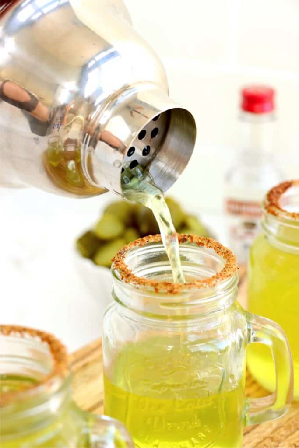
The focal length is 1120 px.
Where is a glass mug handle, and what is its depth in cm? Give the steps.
Location: (281, 367)
Opposite edges: (268, 319), (272, 419)
Size in the image = √((272 - 268)² + (419 - 319)²) = 100 px
Actual size ≈ 6.0 cm
Depth = focal length × actual size / size in the image = 1120 × 6.0 / 100 = 67.2 cm
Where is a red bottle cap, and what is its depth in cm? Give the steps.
Location: (258, 99)
Opposite edges: (242, 98), (273, 99)
Size in the image = √((273 - 242)² + (99 - 98)²) = 31 px
Actual size ≈ 2.7 cm
Depth = focal length × actual size / size in the image = 1120 × 2.7 / 31 = 97.5 cm
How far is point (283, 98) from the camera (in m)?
1.060
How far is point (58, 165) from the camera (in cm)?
65.3
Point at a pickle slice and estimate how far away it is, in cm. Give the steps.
Location: (108, 252)
Opposite edges: (95, 264), (123, 238)
Size in the image = √((123 - 95)² + (264 - 238)²) = 38 px
Actual size ≈ 3.1 cm
Depth = focal length × actual size / size in the image = 1120 × 3.1 / 38 = 91.4 cm
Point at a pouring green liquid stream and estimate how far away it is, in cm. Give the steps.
Location: (160, 211)
Opposite edges: (133, 169), (184, 282)
Size in the image = √((184 - 133)² + (282 - 169)²) = 124 px
Actual size ≈ 7.4 cm
Depth = focal length × actual size / size in the image = 1120 × 7.4 / 124 = 66.8 cm
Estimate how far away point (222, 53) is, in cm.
106.9
